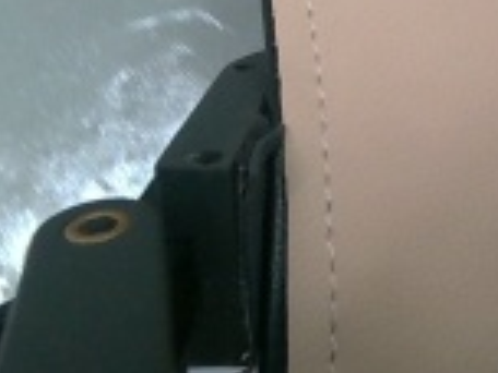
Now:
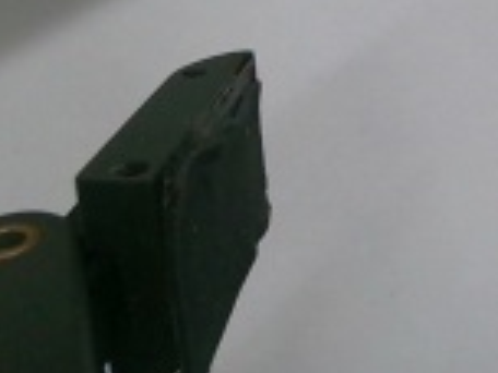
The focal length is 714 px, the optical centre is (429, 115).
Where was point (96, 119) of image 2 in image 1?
out of view
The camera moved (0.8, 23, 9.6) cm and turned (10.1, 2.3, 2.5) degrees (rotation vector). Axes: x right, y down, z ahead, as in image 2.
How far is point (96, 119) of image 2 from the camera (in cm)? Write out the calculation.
Match in image 1: out of view, so can't triangulate
Depth ≈ 17.2 cm
